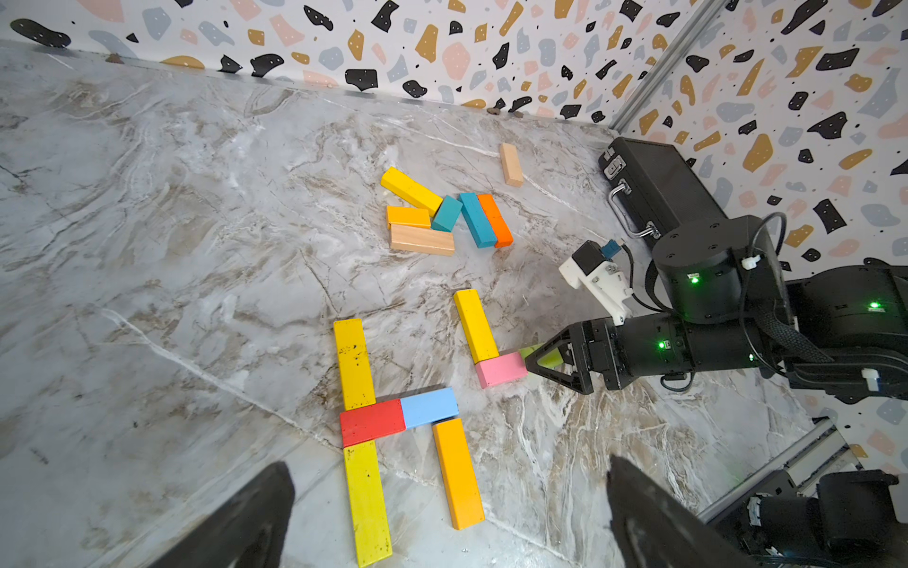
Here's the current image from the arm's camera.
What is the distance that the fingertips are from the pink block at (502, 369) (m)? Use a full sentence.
The distance separating the pink block at (502, 369) from the fingertips is 0.296 metres.
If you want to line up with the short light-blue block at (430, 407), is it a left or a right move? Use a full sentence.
The short light-blue block at (430, 407) lies to the gripper's left.
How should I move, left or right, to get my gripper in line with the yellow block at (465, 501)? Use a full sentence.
To line up with the yellow block at (465, 501), the gripper must shift right.
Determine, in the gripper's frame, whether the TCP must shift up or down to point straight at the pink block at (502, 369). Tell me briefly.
Move the gripper down.
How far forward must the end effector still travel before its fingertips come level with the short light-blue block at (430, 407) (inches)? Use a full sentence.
Depth-wise, along the approach, the short light-blue block at (430, 407) lies in front of the fingers by 7.3 inches.
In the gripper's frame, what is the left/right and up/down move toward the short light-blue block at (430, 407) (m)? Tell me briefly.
It's 0.018 metres left and 0.161 metres down.
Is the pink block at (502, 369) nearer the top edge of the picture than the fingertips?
Yes.
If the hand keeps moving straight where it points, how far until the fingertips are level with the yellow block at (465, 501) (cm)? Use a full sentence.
The remaining forward travel before the fingers are even with the yellow block at (465, 501) is 12.7 centimetres.
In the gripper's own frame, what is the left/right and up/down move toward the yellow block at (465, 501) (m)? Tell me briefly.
Move 0.016 metres right and 0.215 metres down.
